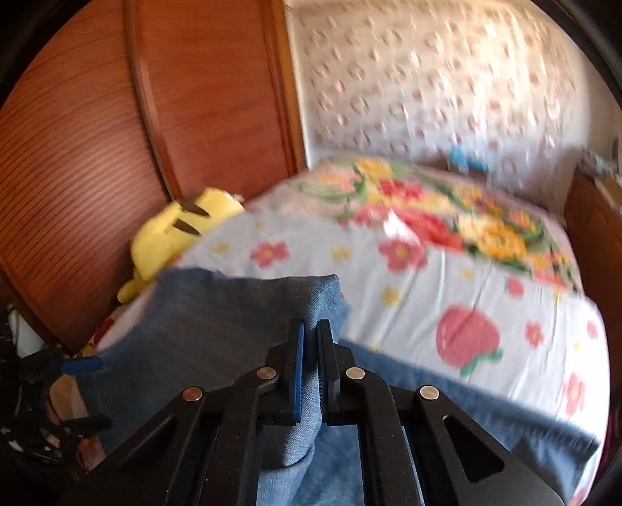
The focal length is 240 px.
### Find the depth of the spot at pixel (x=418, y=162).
About 1.70 meters

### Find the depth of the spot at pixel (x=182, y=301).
About 0.21 meters

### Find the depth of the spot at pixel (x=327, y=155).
About 2.04 meters

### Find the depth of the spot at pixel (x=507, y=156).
About 1.26 meters

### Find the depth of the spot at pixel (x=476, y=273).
About 0.25 meters

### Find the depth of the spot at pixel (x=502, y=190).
About 1.41 meters

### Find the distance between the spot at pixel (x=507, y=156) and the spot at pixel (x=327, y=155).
About 1.54 meters

